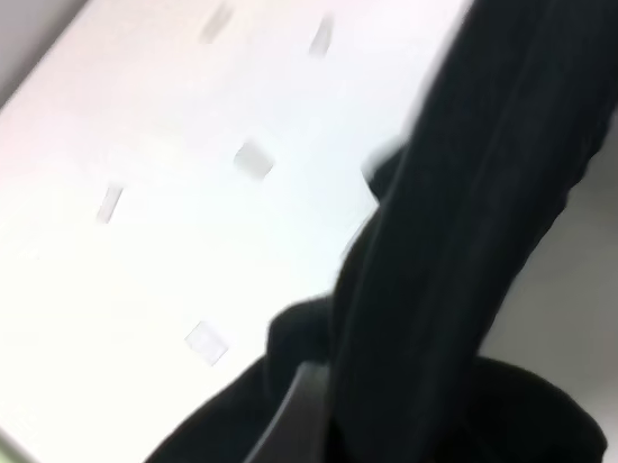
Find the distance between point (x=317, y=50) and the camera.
about 20.7 inches
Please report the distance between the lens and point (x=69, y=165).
about 21.1 inches
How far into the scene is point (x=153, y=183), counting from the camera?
about 20.3 inches
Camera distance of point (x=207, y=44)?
about 21.6 inches
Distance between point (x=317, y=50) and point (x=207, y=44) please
about 3.6 inches
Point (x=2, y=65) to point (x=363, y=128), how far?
about 11.1 inches
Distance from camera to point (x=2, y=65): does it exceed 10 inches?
yes
